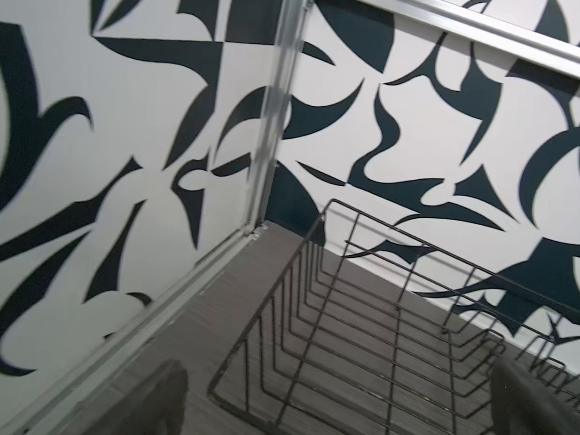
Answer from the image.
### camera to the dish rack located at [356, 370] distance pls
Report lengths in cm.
39.8

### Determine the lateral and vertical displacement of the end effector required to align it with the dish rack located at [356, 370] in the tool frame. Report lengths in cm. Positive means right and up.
3.1, -27.1

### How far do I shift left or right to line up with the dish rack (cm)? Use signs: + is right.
3.1

